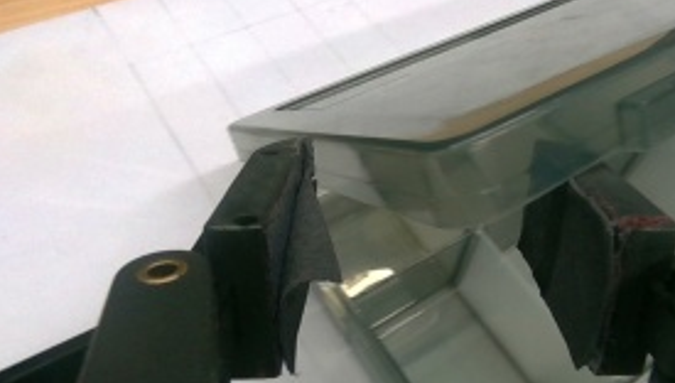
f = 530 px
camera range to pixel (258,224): 8.0 cm.
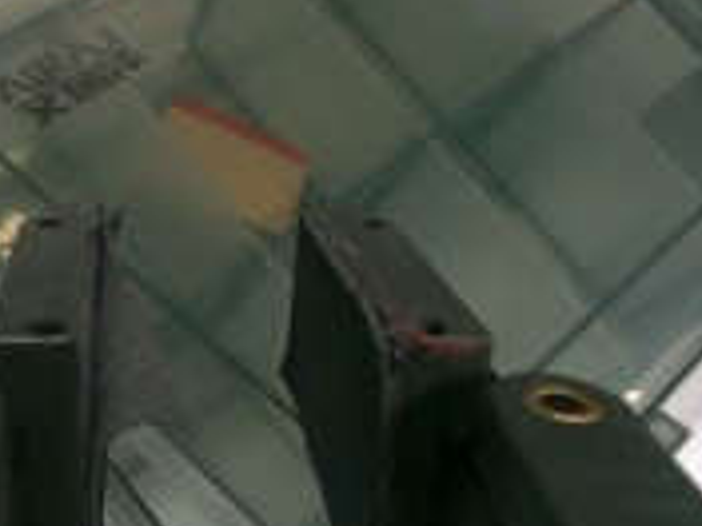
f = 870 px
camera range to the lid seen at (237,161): 19.8 cm.
